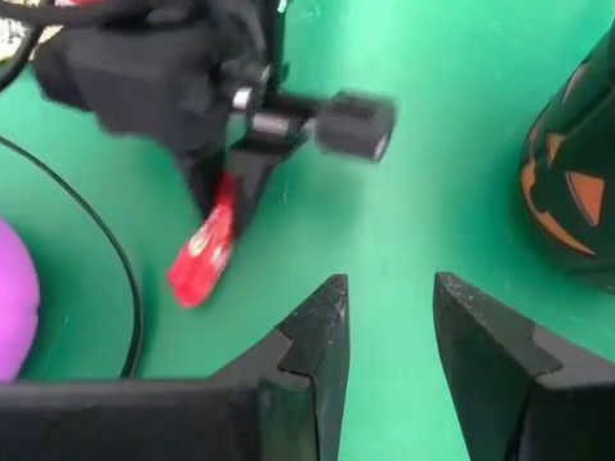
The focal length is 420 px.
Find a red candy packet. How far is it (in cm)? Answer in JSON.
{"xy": [199, 267], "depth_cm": 24.8}
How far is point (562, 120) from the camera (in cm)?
22.5
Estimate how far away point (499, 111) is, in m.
0.32
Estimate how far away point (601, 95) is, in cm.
18.5
